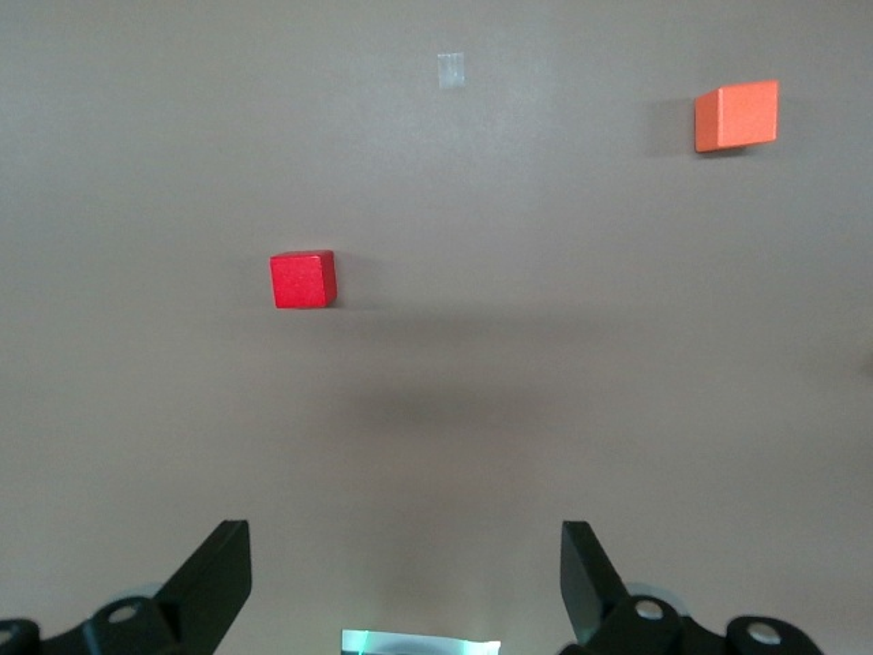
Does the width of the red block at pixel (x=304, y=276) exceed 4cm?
Yes.
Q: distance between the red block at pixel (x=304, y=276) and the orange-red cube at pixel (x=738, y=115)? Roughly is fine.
Around 41cm.
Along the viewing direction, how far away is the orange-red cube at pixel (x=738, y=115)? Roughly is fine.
Around 45cm.
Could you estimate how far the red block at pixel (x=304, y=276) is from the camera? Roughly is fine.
Around 49cm.
